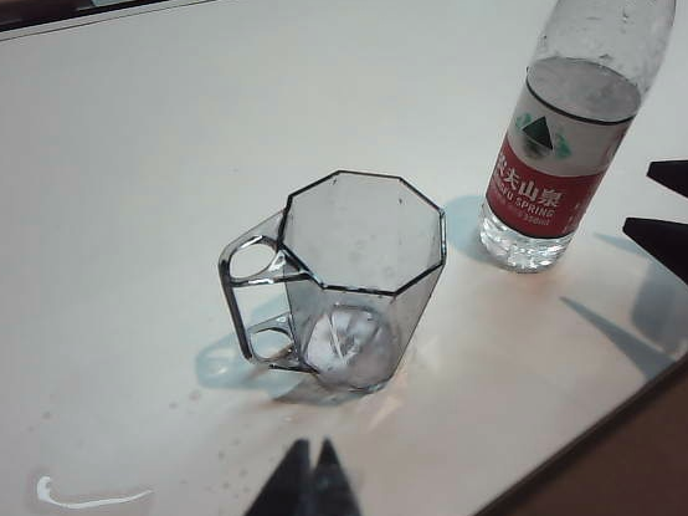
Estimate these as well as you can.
> Right or left: which way to slide the gripper toward the bottle near (x=601, y=45)?
right
> If the gripper moves 7 inches in the direction it points, is it still short of the bottle near (x=601, y=45), or not? True or false?
True.
> How far above or below the gripper's pointing line does the bottle near (x=601, y=45) sit in the in-hand camera in inches?
1.0 up
